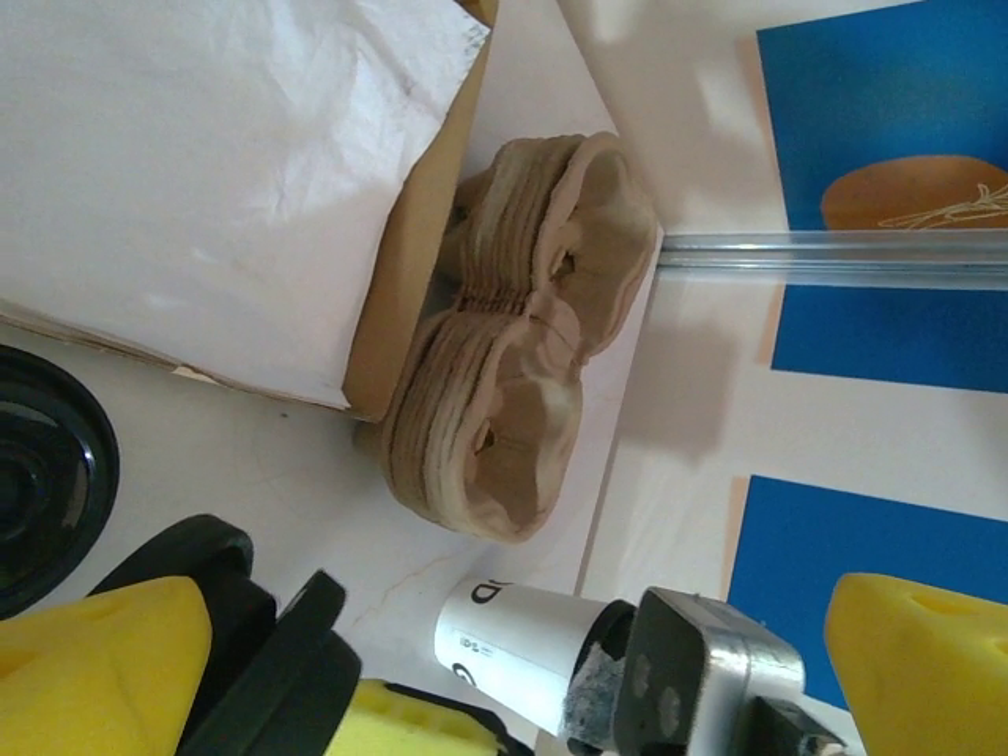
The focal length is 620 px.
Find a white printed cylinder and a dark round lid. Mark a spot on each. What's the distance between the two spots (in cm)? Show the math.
White printed cylinder: pixel (512, 638), depth ≈ 36.7 cm
Dark round lid: pixel (40, 473), depth ≈ 18.3 cm
Offset across the image ≈ 19.1 cm
Depth offset = 36.7 - 18.3 = 18.4 cm
Straight-line distance = sqrt(offset across the image^2 + depth offset^2) = sqrt(19.1^2 + 18.4^2) = 26.5 cm
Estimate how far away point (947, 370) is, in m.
0.56
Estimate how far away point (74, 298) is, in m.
0.17
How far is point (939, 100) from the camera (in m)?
0.44
